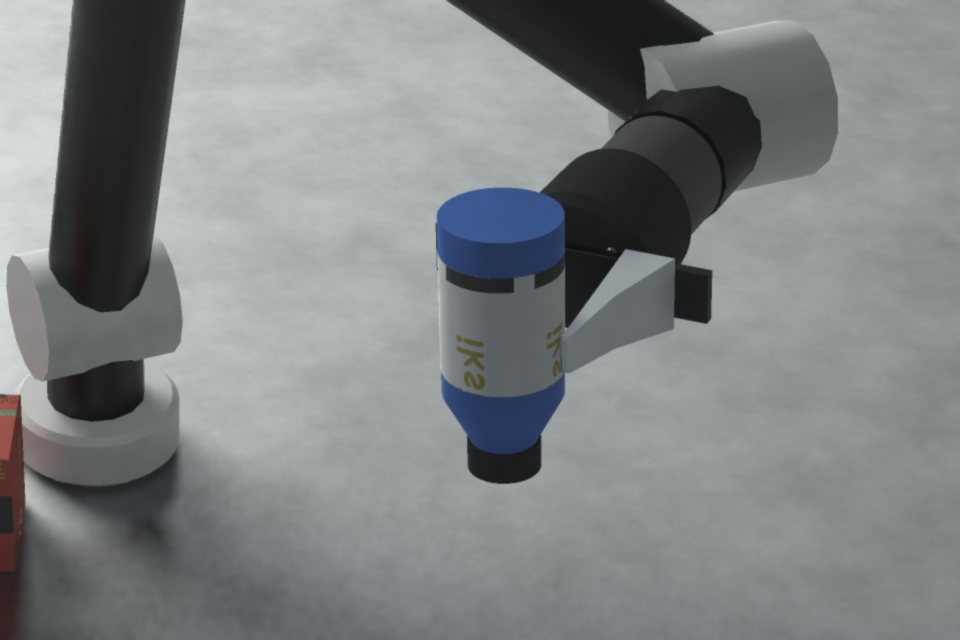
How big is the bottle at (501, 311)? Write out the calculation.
Actual span ≈ 11.9 cm
Endpoints: (501, 187), (501, 483)
Apparent span = 483 − 187 = 296 px
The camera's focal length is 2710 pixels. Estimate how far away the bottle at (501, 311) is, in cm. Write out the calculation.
Distance = focal length × actual span ÷ apparent span = 2710 × 11.9 ÷ 296 = 108.9 cm
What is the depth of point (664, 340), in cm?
175.4
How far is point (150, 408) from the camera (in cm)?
159.8
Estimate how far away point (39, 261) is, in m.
1.540
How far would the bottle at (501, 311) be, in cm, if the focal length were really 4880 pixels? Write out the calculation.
Distance = focal length × actual span ÷ apparent span = 4880 × 11.9 ÷ 296 = 196.2 cm
